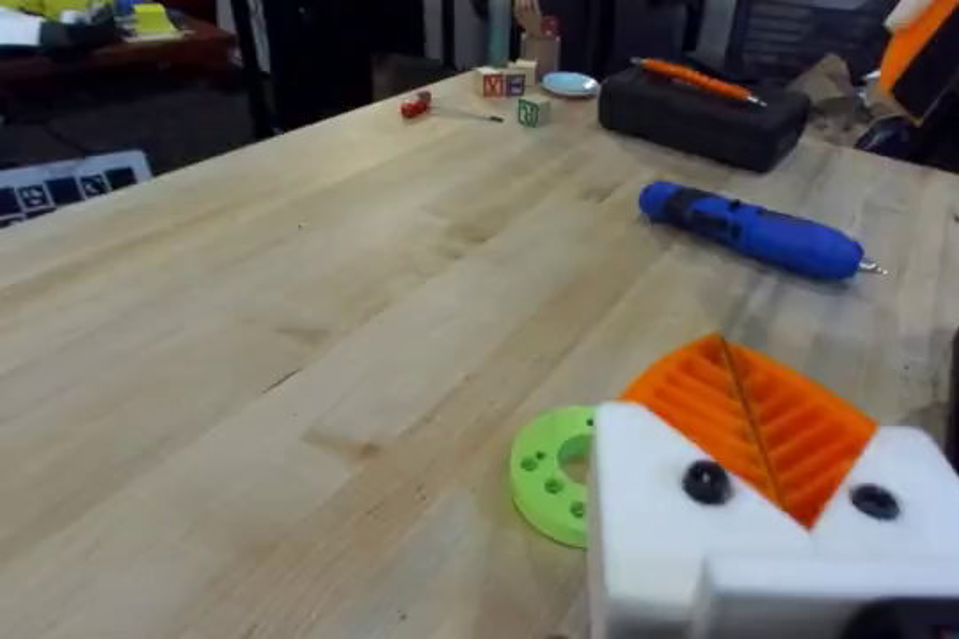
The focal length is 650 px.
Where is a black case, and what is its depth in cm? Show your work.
Position in the image: (700, 109)
Edge pixels: (601, 104), (799, 136)
Span in pixels = √((799 - 601)² + (136 - 104)²) = 201 px
Actual span ≈ 24.7 cm
Distance from the camera = focal length × actual span / span in pixels = 650 × 24.7 / 201 = 79.9 cm
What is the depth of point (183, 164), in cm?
264.6
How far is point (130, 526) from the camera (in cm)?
31.8
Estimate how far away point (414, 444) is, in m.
0.38
